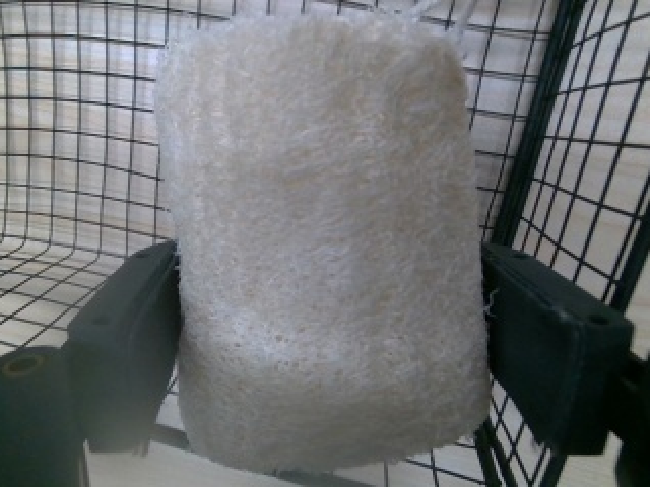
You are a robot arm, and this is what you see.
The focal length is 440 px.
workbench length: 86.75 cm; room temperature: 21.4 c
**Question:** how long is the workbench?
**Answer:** the workbench is 86.75 cm long.

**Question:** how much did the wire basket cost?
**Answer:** i can't tell the price of the basket from a photo.

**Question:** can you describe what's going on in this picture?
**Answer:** a gripper with two dark fingers is holding a pale, rough-textured fibrous pad between them. behind and below it is a dark wire mesh basket, with a light surface showing through the gaps.

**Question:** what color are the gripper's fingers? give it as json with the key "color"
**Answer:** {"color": "black"}

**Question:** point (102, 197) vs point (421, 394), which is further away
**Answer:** That's point (102, 197).

